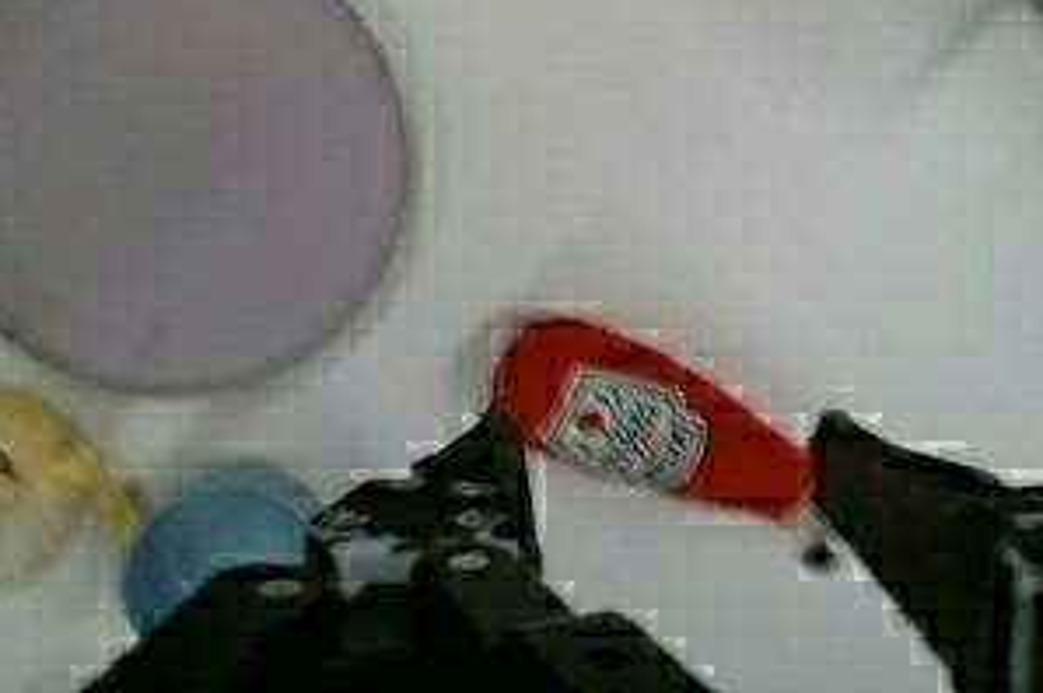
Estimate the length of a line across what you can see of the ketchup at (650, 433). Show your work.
Real span ~ 6.9 cm
Opposite edges: (634, 484), (676, 358)
Span in the image = sqrt((676 - 634)**2 + (484 - 358)**2) = 133 px
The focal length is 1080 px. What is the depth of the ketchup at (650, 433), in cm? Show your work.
Distance from the camera = focal length * real span / span in the image = 1080 * 6.9 / 133 = 56.0 cm
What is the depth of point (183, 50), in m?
0.549
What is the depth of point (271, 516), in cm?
53.2
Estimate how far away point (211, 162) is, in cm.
55.3
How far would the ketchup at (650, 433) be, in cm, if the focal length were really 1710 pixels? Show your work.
Distance from the camera = focal length * real span / span in the image = 1710 * 6.9 / 133 = 88.7 cm
